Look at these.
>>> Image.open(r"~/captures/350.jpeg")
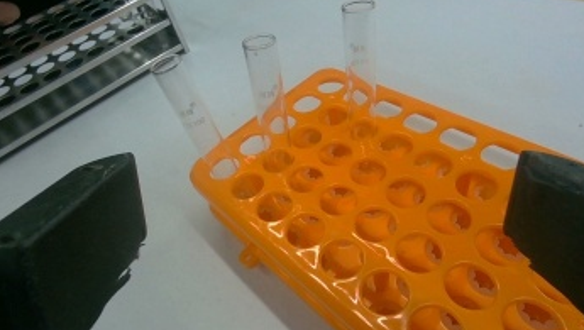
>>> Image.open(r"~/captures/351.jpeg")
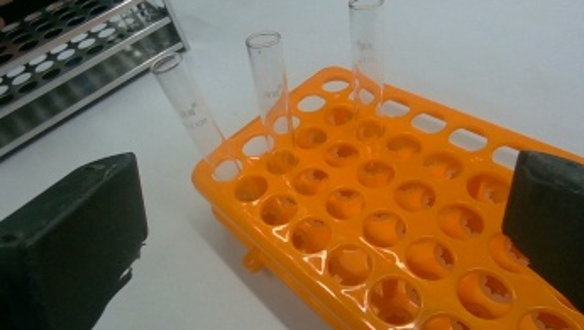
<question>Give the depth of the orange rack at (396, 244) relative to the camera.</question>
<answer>The camera is separated from the orange rack at (396, 244) by 6.0 inches.</answer>
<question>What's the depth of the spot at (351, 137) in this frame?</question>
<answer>In camera coordinates, the spot at (351, 137) has a depth of 7.8 inches.</answer>
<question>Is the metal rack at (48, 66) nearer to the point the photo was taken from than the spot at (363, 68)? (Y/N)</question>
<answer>N.</answer>
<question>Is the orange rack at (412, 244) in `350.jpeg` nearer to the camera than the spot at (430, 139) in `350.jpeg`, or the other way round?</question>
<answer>The nearer to the camera, of the spot at (430, 139) in `350.jpeg` and the orange rack at (412, 244) in `350.jpeg`, is the orange rack at (412, 244) in `350.jpeg`.</answer>
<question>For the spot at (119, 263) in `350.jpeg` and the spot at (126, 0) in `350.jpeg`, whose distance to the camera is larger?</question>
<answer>Given the spot at (119, 263) in `350.jpeg` and the spot at (126, 0) in `350.jpeg`, the farther one from the lens is the spot at (126, 0) in `350.jpeg`.</answer>
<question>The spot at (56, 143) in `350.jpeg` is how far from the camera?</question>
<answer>Seen from the camera, the spot at (56, 143) in `350.jpeg` lies at a depth of 13.9 inches.</answer>
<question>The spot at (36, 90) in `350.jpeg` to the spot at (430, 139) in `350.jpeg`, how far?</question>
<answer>The straight-line distance between the spot at (36, 90) in `350.jpeg` and the spot at (430, 139) in `350.jpeg` is 13.9 inches.</answer>
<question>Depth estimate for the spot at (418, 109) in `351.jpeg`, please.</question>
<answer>The spot at (418, 109) in `351.jpeg` has a depth from the camera of 8.0 inches.</answer>
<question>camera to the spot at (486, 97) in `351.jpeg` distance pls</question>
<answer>The z-distance from the camera to the spot at (486, 97) in `351.jpeg` is 10.5 inches.</answer>
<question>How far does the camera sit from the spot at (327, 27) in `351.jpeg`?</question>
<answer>The spot at (327, 27) in `351.jpeg` has a depth from the camera of 15.1 inches.</answer>
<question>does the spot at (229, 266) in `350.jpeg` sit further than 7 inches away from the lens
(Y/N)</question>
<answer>Y.</answer>
